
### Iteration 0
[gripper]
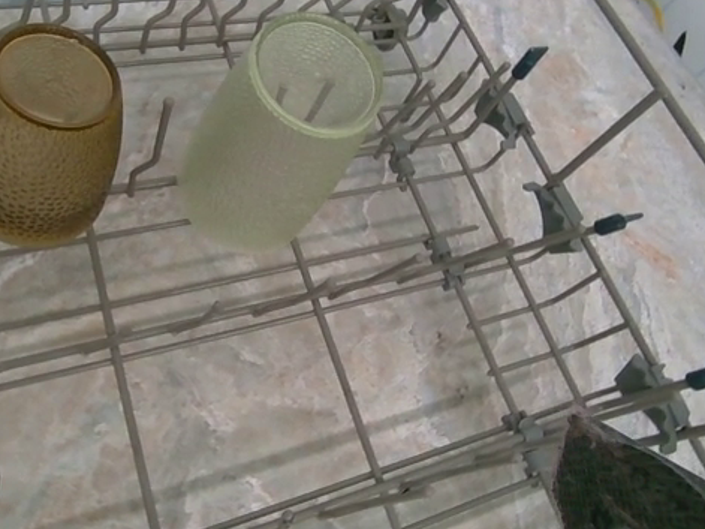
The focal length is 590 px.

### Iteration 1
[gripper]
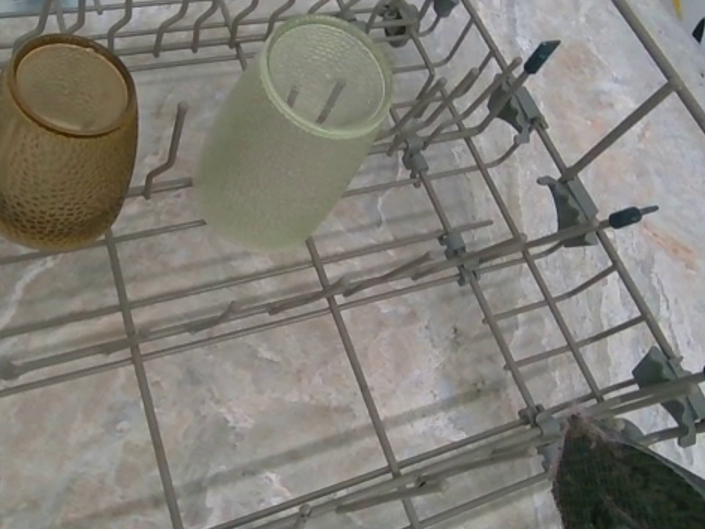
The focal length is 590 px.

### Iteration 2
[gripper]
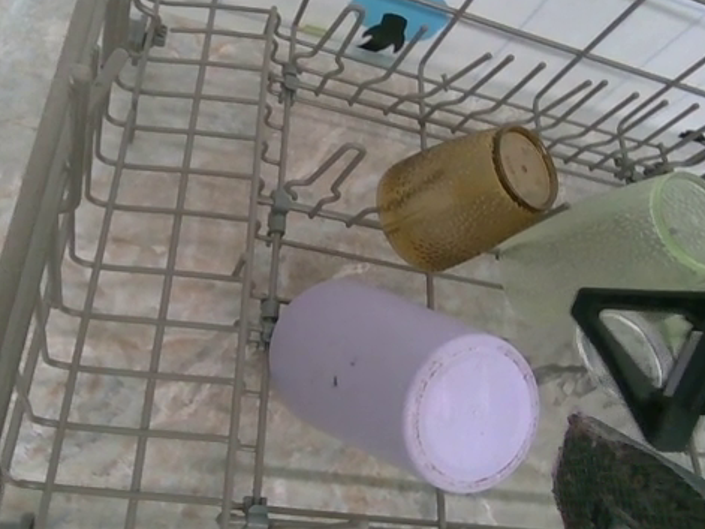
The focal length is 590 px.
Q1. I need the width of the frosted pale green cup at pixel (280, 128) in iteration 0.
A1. Around 6.5 centimetres

